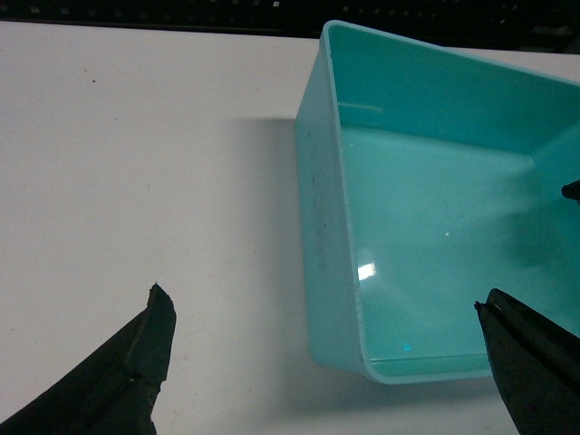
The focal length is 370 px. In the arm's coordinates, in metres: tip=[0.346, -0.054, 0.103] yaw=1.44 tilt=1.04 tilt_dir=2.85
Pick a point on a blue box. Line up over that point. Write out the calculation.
Blue box: at (436, 209)
Spot straight below the gripper: (246, 375)
Error right in the image ≈ 0.175 m
Error up in the image ≈ 0.150 m
Image right, in the arm's axes = (cos(yaw), sin(yaw)) = (cos(1.44), sin(1.44)) = (0.130, 0.991)
Image up, in the arm's axes = (-sin(yaw), cos(yaw)) = (-0.991, 0.130)
Move = error right * image right + error up * image up = 0.175 * (0.130, 0.991) + 0.150 * (-0.991, 0.130) = (-0.126, 0.193) m
New position = tip + move = (0.346, -0.054) + (-0.126, 0.193) = (0.220, 0.139) m
Length of the move = sqrt((-0.126)^2 + 0.193^2) = 0.230 m
Lined up before the move (within 0.02 m)? 0.230 >= 0.02, so no
